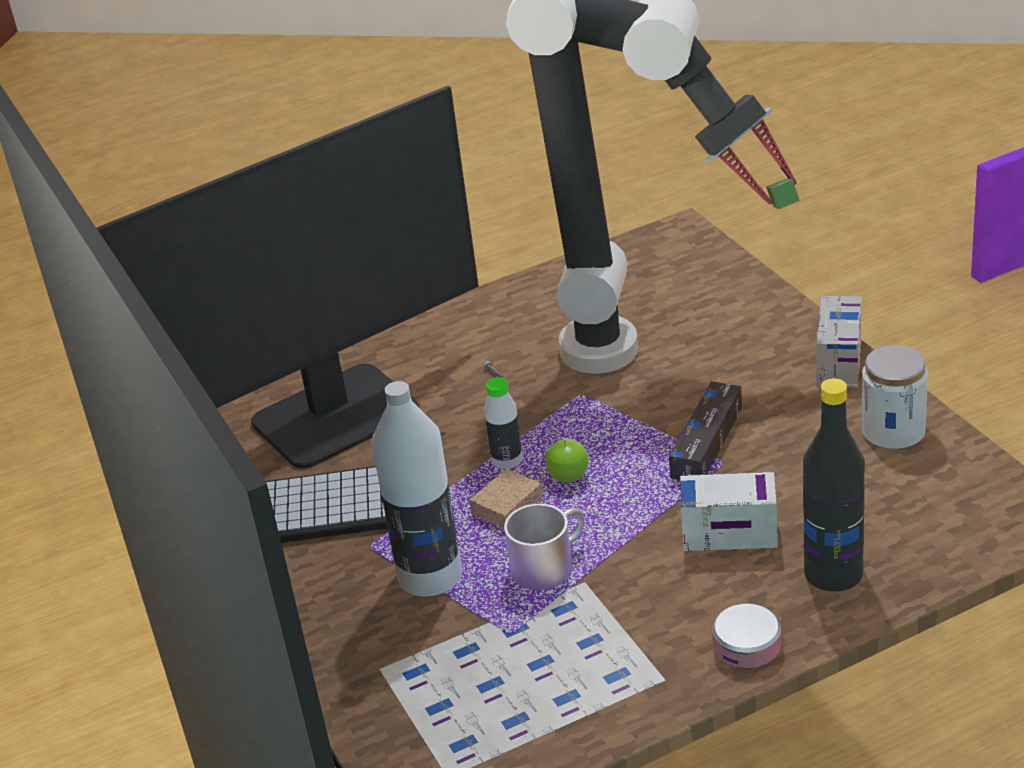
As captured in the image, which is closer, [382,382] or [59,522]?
[382,382]

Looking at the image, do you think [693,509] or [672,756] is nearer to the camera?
[693,509]

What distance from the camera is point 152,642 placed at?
12.015ft

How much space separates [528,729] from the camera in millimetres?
2146

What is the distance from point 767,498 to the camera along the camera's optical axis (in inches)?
91.53

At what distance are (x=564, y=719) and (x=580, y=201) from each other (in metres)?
0.789

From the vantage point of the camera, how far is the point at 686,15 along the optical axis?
244.2cm

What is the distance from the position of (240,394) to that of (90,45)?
12.750 ft

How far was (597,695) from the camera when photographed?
7.150ft

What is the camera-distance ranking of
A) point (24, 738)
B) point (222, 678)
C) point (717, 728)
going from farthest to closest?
point (24, 738) → point (222, 678) → point (717, 728)

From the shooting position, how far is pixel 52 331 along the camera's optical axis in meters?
4.666

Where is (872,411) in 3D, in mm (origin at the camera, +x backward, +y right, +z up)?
(-2475, 503, -38)

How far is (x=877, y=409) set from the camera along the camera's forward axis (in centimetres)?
246.5

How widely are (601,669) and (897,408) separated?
1.903ft

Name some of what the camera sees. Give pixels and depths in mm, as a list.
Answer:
- jar (894, 397): 2440 mm
- box (706, 430): 2509 mm

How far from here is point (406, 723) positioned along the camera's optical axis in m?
2.175

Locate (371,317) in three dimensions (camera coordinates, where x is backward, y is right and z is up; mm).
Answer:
(-2651, -210, 99)

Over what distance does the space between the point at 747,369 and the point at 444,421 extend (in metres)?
0.465
